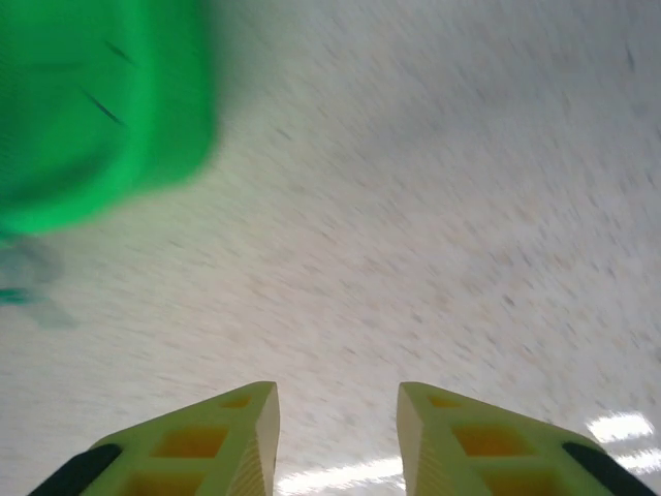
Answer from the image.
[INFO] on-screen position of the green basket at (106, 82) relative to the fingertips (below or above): Above.
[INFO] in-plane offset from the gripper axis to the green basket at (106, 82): 180 mm left; 53 mm up.
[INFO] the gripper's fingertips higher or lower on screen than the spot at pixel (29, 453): Higher.
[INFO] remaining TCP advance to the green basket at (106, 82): 274 mm.
